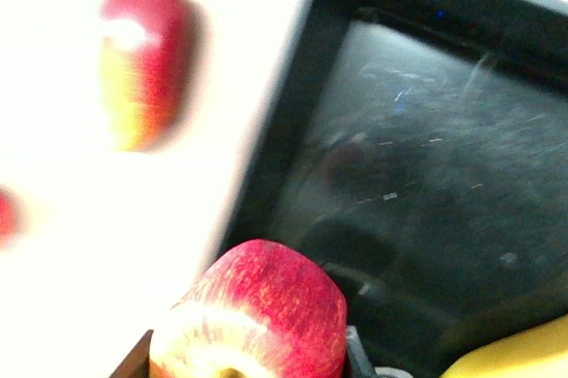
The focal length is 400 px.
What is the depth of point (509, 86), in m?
0.23
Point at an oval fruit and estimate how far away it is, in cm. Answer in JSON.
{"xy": [145, 47], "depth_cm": 23.3}
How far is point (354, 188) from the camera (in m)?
0.27
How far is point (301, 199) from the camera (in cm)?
28.1
